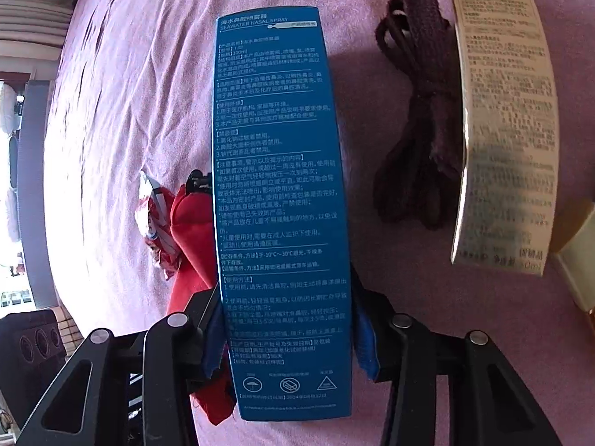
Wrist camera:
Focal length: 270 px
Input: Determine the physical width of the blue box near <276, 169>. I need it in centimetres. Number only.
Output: 4.5
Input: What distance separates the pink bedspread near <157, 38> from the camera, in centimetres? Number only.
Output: 24.2
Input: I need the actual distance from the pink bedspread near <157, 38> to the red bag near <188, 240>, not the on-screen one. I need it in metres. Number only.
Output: 0.254
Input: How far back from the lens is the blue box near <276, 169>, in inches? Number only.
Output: 3.6
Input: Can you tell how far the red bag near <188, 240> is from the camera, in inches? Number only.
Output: 5.3
